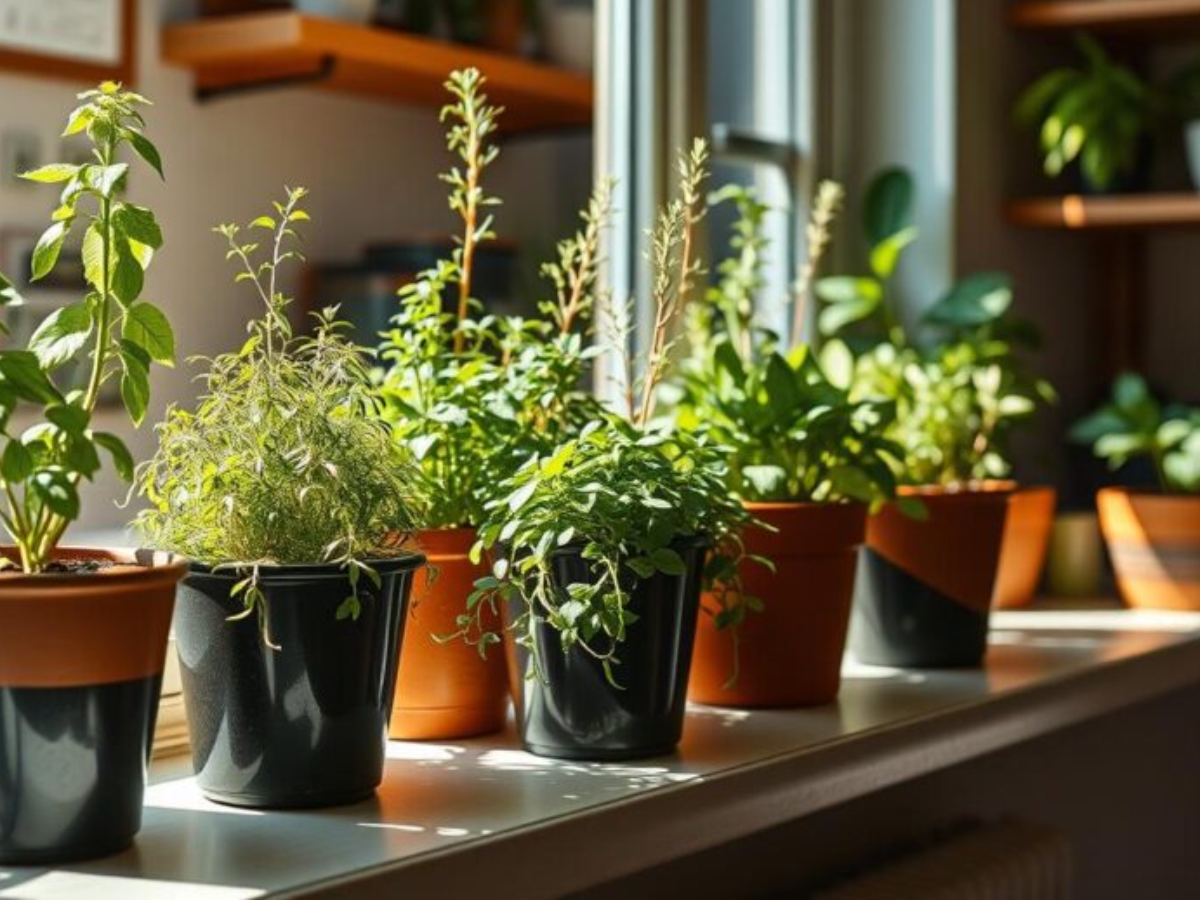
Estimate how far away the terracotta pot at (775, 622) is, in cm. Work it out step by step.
Edge pixels: (776, 503), (776, 709)
True span ≈ 16.9 cm
Apparent span = 709 - 503 = 206 px
Focal length ≈ 1860 px
Depth = focal length · true span / apparent span = 1860 · 16.9 / 206 = 152.6 cm
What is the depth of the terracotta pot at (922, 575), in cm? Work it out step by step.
Edge pixels: (931, 487), (931, 670)
True span ≈ 17.4 cm
Apparent span = 670 - 487 = 183 px
Depth = focal length · true span / apparent span = 1860 · 17.4 / 183 = 176.9 cm
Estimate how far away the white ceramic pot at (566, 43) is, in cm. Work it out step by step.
Edge pixels: (569, 5), (569, 69)
True span ≈ 10.2 cm
Apparent span = 69 - 5 = 64 px
Depth = focal length · true span / apparent span = 1860 · 10.2 / 64 = 296.4 cm
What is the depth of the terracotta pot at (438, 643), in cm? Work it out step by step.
Edge pixels: (449, 529), (449, 740)
True span ≈ 15.7 cm
Apparent span = 740 - 529 = 211 px
Depth = focal length · true span / apparent span = 1860 · 15.7 / 211 = 138.4 cm
